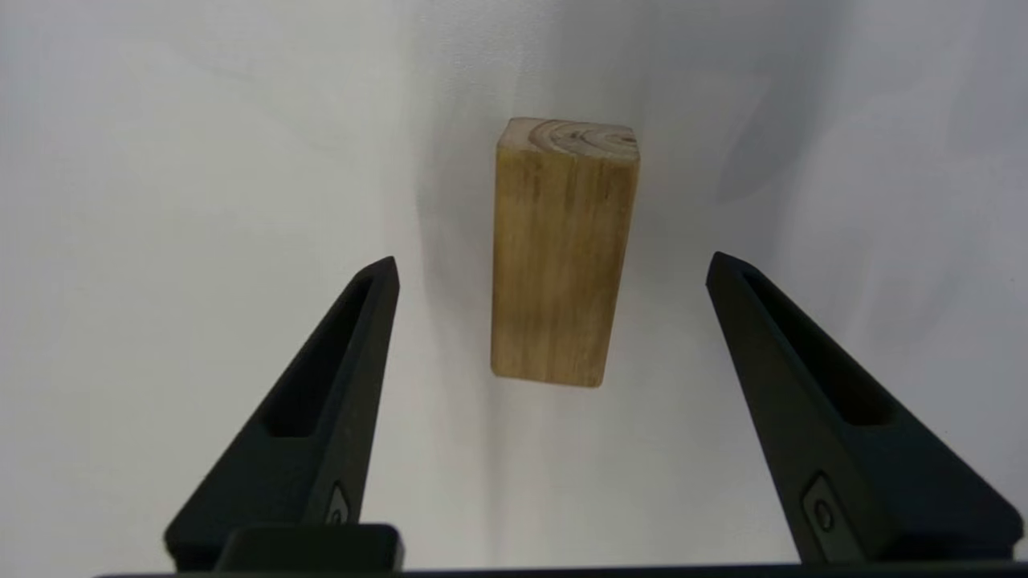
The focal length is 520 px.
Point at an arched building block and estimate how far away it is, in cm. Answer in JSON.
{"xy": [563, 248], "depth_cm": 11.0}
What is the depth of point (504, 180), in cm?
10.4
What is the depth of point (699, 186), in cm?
12.9
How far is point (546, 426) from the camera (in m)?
0.177
